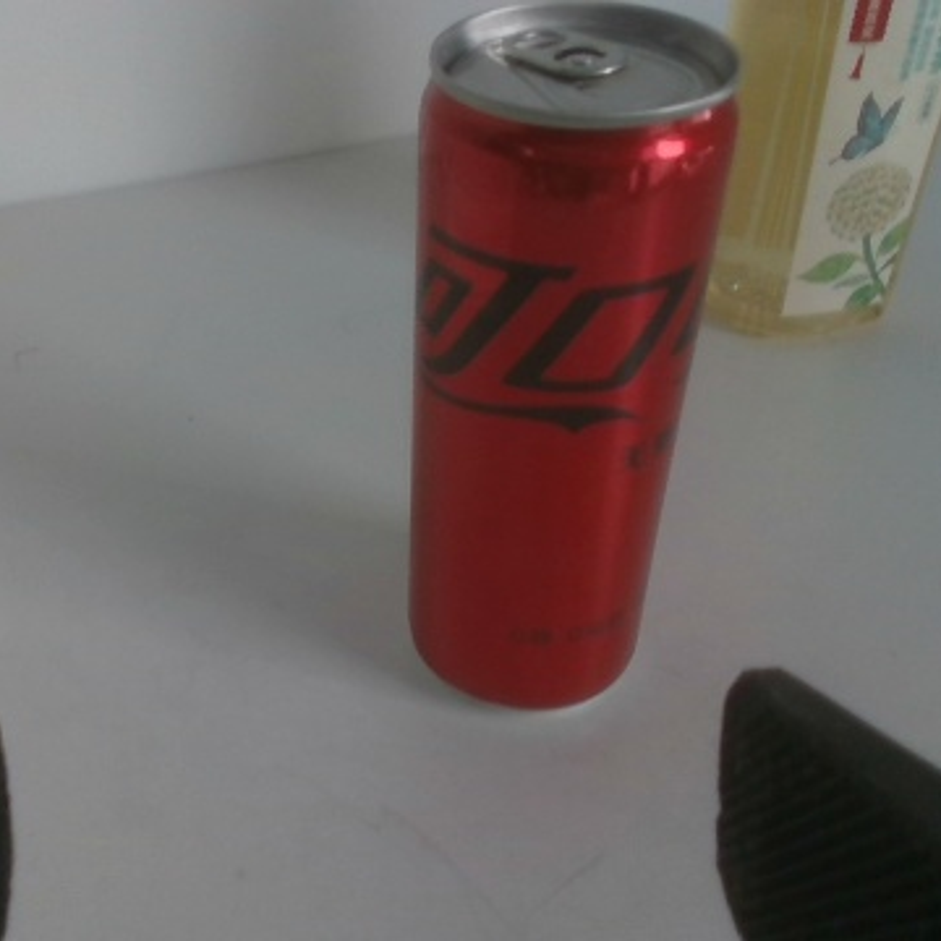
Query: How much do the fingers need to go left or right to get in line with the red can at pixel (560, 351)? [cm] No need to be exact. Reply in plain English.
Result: Compared with the fingertips, the red can at pixel (560, 351) sits off to the side by 4 cm to the right.
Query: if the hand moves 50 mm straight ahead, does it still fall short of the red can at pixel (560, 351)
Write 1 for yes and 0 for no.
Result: 1
